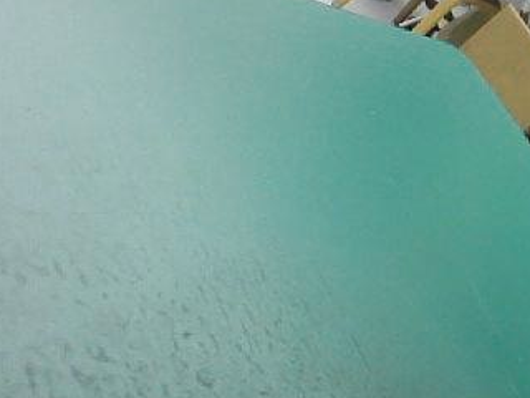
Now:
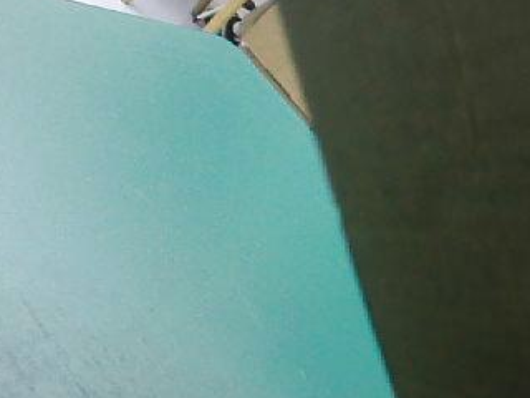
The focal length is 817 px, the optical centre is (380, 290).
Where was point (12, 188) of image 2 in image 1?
[300, 167]
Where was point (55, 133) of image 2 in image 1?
[329, 124]
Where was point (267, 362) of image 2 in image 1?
[492, 343]
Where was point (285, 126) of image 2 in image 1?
[505, 132]
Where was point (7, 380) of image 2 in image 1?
[303, 324]
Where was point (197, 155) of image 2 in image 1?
[435, 152]
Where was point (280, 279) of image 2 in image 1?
[502, 271]
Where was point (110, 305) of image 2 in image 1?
[372, 275]
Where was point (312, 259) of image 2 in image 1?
[528, 257]
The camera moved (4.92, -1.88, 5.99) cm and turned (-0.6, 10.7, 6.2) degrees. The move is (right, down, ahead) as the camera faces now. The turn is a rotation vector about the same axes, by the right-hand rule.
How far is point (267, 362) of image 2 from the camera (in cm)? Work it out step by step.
Same point in image 1: (492, 343)
Lens distortion: small
Corrected for the turn = (492, 343) rotated by (0.6, -10.7, -6.2) degrees = (344, 330)
Disparity in x = 344 - 267 = 77 px
Pixels from centre = 344 - 380 = -36 px
Depth = (focal length * move right - pixels from centre * move ahead) / disparity = (817 * 4.92 - (-36) * 5.99) / 77 = (4019.64 - (-215.64)) / 77 = 4235.28 / 77 = 55.0 cm
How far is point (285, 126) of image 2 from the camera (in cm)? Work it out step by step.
Same point in image 1: (505, 132)
Lens distortion: small
Corrected for the turn = (505, 132) rotated by (0.6, -10.7, -6.2) degrees = (334, 120)
Disparity in x = 334 - 285 = 49 px
Pixels from centre = 334 - 380 = -46 px
Depth = (focal length * move right - pixels from centre * move ahead) / disparity = (817 * 4.92 - (-46) * 5.99) / 49 = (4019.64 - (-275.54)) / 49 = 4295.18 / 49 = 87.7 cm
